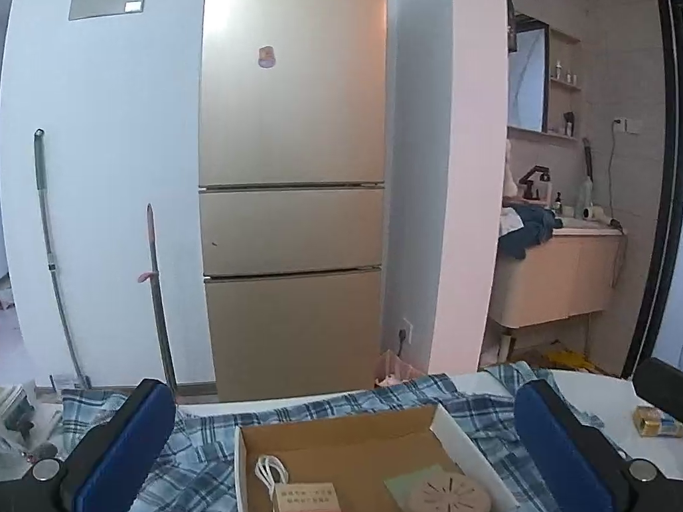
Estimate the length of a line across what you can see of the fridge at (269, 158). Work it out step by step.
True size ≈ 51.8 cm
Edges: (199, 158), (384, 160)
Size in the image = √((384 - 199)² + (160 - 158)²) = 185 px
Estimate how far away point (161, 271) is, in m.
1.532
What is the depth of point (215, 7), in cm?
89.7
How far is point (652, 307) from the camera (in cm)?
168.4
